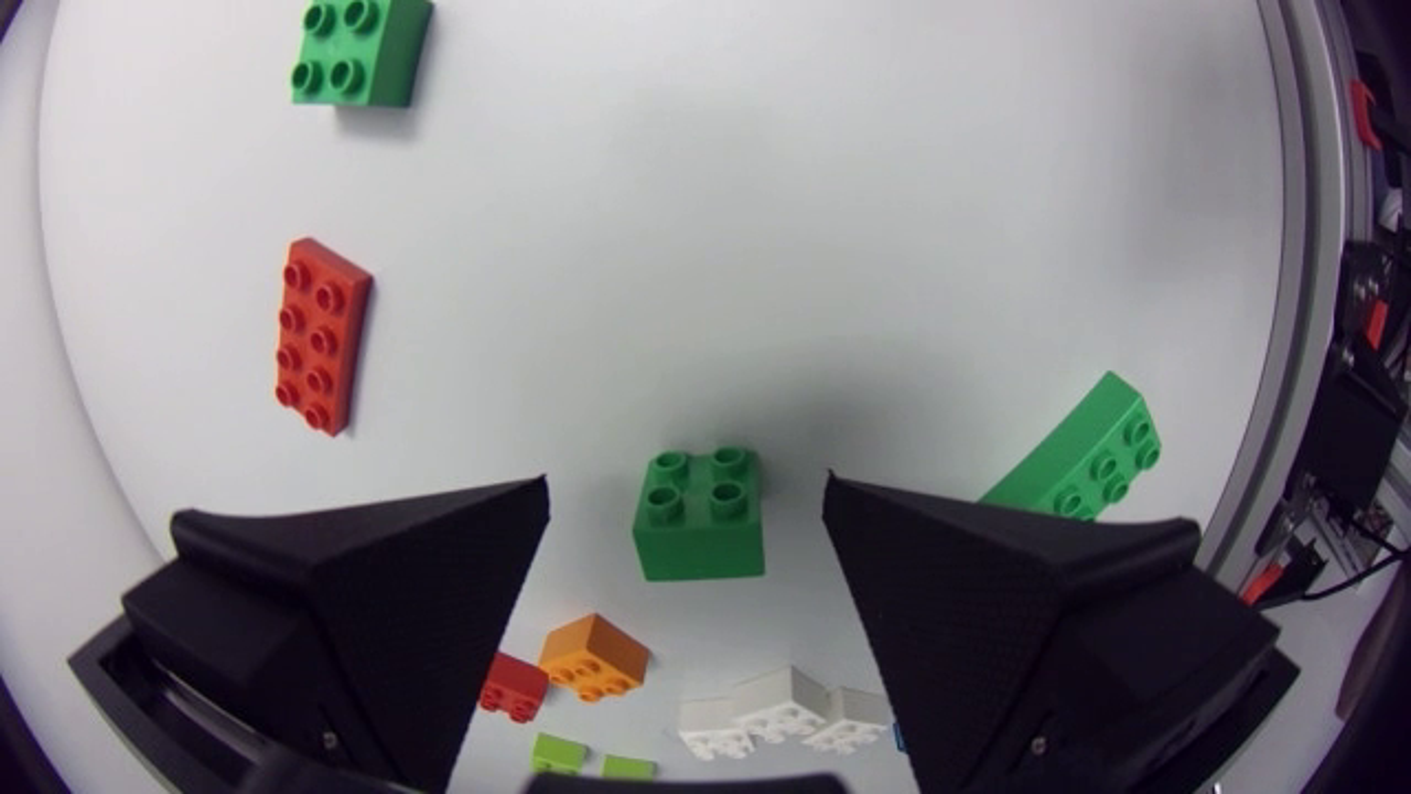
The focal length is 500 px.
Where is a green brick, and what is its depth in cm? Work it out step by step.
Location: (699, 512)
Edges: (635, 517), (758, 511)
Span in pixels = sqrt((758 - 635)^2 + (517 - 511)^2) = 123 px
True span ≈ 3.1 cm
Depth = focal length * true span / span in pixels = 500 * 3.1 / 123 = 12.6 cm
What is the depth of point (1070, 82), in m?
0.09
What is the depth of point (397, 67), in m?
0.10
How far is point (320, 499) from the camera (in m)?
0.17
